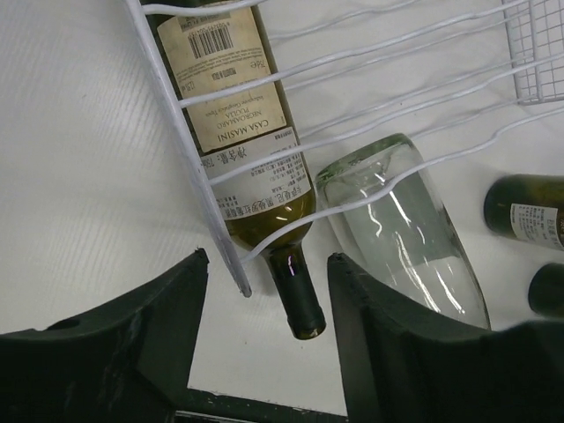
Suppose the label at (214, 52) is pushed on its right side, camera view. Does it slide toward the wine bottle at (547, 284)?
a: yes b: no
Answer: b
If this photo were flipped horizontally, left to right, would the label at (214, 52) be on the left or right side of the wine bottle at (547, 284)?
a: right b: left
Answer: a
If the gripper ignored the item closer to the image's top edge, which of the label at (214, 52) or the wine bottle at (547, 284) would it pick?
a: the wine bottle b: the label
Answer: a
